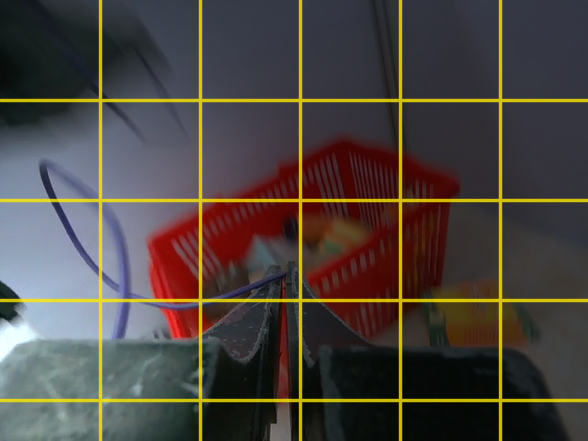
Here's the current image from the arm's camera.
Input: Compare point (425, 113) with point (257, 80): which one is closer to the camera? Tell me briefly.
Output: Comparing how far point (425, 113) and point (257, 80) are from the camera, the nearer is point (257, 80).
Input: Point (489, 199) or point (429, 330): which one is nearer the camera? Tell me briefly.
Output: Of point (489, 199) and point (429, 330), the one in front from the camera's view is point (429, 330).
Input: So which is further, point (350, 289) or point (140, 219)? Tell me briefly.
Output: Looking at point (350, 289) and point (140, 219), the one further back is point (140, 219).
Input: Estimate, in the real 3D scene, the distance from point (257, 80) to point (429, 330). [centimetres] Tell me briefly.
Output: The distance separating point (257, 80) and point (429, 330) is roughly 54.1 cm.
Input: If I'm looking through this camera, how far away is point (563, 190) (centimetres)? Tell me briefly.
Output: From where the picture was taken, point (563, 190) is about 63.4 cm away.
